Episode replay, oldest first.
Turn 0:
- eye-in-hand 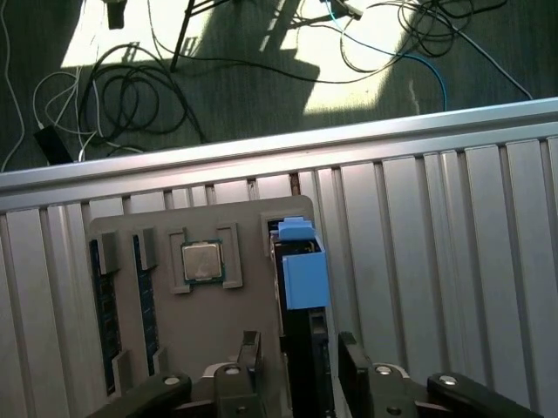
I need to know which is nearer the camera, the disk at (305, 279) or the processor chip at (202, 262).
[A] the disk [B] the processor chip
A
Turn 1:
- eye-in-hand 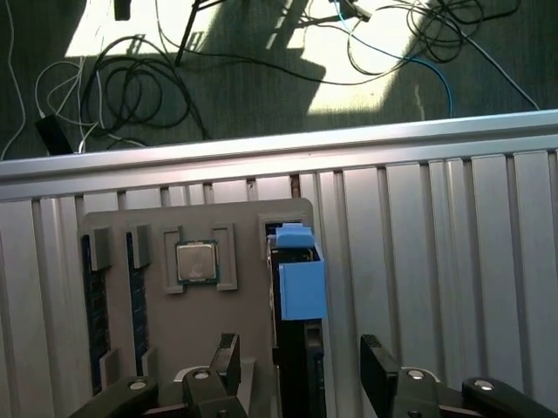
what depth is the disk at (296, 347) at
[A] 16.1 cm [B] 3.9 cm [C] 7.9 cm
A
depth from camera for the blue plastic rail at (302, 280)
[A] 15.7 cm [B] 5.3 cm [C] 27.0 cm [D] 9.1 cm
A
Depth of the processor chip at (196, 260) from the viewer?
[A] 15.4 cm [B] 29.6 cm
B
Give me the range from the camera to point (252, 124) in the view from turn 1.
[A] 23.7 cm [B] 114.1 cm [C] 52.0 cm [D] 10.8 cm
B
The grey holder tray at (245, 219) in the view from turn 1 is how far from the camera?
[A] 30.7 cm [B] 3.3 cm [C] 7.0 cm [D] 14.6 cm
A
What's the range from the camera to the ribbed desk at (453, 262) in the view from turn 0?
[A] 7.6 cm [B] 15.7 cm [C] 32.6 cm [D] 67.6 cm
C
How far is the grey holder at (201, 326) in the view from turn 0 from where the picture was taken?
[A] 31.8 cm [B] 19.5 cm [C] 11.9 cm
A
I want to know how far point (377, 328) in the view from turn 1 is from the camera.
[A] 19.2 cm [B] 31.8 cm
B
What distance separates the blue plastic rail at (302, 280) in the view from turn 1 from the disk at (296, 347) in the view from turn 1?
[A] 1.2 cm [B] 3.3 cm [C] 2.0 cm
B
